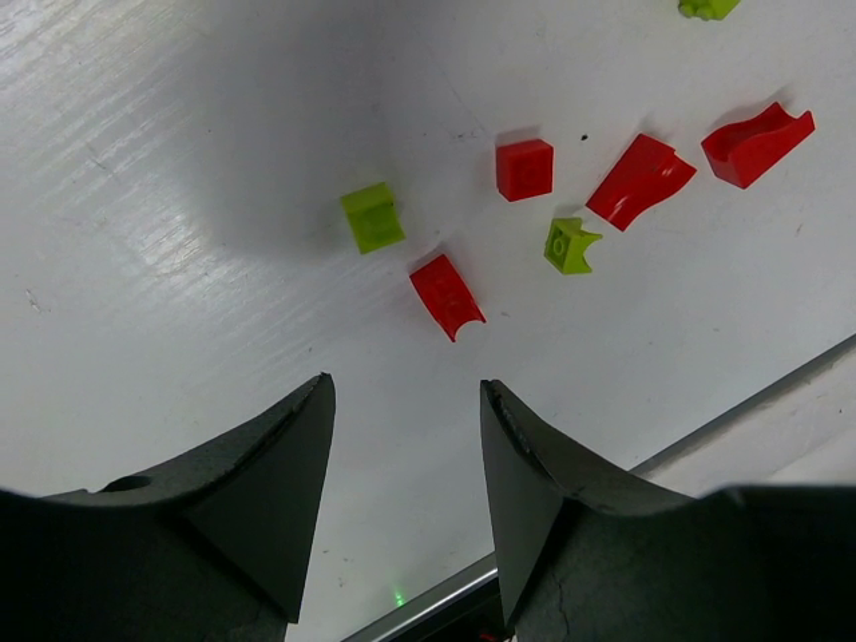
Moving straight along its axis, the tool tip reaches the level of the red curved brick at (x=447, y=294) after 48 millimeters.
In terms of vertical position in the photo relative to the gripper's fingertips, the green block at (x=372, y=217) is further up.
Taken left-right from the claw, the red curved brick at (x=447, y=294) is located 13 millimeters to the right.
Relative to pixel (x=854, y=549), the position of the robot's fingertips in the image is higher.
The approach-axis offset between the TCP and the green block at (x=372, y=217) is 51 millimeters.
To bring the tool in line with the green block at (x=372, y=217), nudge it left.
